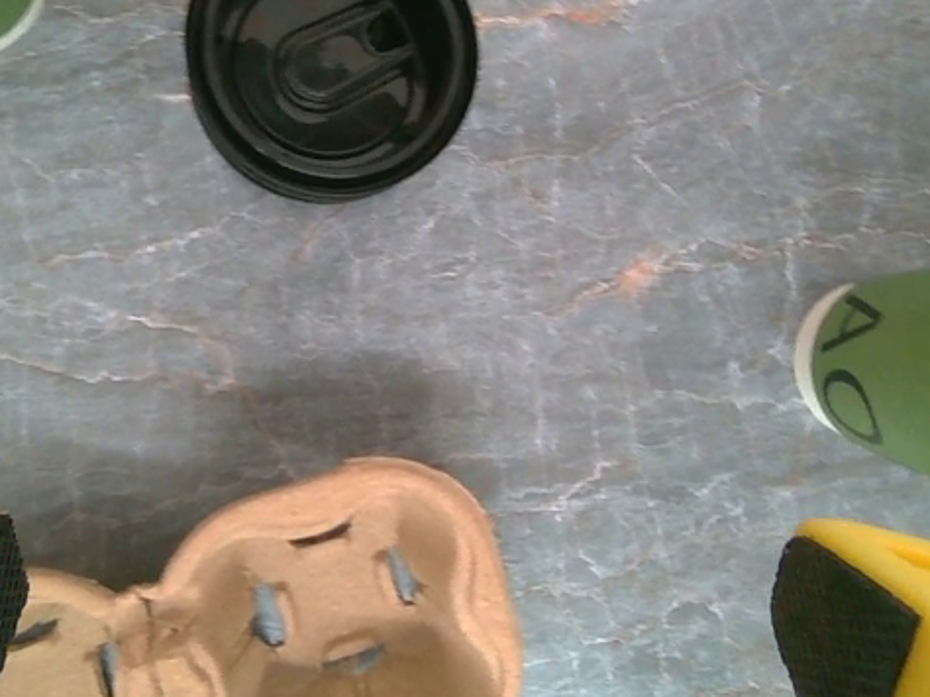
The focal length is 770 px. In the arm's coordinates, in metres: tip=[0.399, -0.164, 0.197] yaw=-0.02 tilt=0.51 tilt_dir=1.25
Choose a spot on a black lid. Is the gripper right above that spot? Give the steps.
Black lid: at (330, 40)
Spot straight below the gripper: (322, 385)
Gap right in the picture ≈ 0.004 m
Gap up in the picture ≈ 0.114 m
Picture right, in the arm's axes = (cos(yaw), sin(yaw)) = (cos(-0.02), sin(-0.02)) = (1.000, -0.020)
Picture up, in the arm's axes = (-sin(yaw), cos(yaw)) = (0.020, 1.000)
Move = gap right × picture right + gap up × picture up = 0.004 × (1.000, -0.020) + 0.114 × (0.020, 1.000) = (0.006, 0.114) m
Goal = tip + move = (0.399, -0.164) + (0.006, 0.114) = (0.405, -0.050) m
Distance to move = √(0.006² + 0.114²) = 0.114 m
Lined up (within 0.02 m)? 0.114 ≥ 0.02, so no
